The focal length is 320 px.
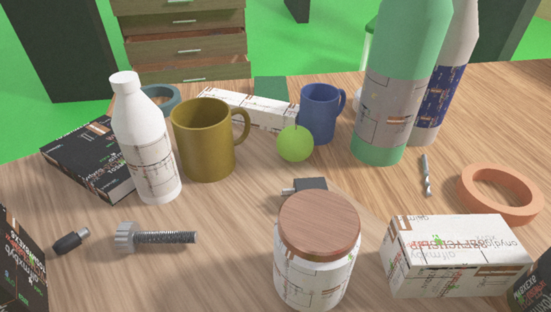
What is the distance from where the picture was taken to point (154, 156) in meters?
0.399

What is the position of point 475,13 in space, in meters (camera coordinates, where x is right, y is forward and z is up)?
(0.270, 0.428, 0.192)

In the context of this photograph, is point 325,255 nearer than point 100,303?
Yes

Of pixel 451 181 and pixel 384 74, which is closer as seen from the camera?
pixel 384 74

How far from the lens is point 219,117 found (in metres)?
0.498

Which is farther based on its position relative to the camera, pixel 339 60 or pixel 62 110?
pixel 339 60

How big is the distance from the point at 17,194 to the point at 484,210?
0.663 metres

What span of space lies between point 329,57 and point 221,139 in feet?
6.724

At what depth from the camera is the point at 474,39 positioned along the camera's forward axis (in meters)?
0.440

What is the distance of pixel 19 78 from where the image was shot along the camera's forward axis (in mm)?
2022

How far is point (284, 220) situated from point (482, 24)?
191.2cm

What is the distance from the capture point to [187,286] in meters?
0.360

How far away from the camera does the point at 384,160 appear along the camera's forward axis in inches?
19.99

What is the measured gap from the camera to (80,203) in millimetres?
451

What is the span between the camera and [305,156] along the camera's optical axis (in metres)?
0.500

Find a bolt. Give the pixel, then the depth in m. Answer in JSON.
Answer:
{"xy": [134, 236], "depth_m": 0.381}

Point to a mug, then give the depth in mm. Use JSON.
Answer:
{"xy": [320, 112], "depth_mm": 511}

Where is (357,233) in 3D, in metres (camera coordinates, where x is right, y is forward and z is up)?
(0.073, 0.283, -0.069)

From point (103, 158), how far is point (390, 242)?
0.422m
